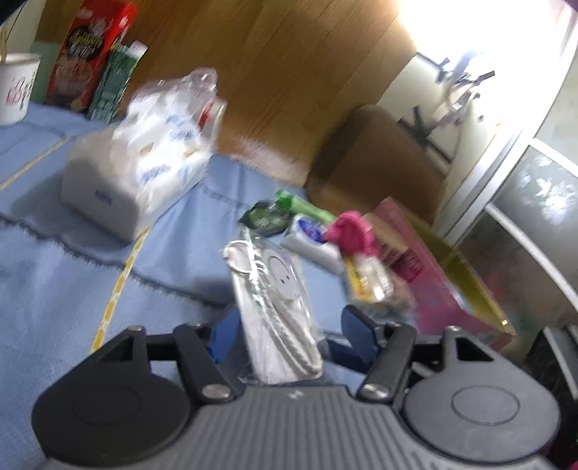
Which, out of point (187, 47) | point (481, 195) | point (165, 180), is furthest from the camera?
point (481, 195)

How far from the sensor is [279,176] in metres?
0.507

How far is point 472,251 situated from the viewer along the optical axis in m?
0.670

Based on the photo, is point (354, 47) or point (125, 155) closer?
point (125, 155)

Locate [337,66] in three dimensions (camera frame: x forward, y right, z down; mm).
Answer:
(428, 79, -351)

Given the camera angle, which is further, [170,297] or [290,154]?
[290,154]

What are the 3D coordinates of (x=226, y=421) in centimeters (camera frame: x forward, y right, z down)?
(5.0, -1.6, 3.8)

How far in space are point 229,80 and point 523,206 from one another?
78.8 centimetres

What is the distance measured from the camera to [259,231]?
0.280 meters

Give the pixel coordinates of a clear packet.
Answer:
(274,307)

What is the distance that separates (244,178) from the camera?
39.8 cm

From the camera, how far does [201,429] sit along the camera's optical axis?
1.83 inches

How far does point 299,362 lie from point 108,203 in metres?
0.163

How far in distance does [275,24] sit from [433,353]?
20.44 inches

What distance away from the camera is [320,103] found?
476mm

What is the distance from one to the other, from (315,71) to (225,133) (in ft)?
0.682

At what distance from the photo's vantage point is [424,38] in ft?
1.311

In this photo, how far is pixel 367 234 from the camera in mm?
344
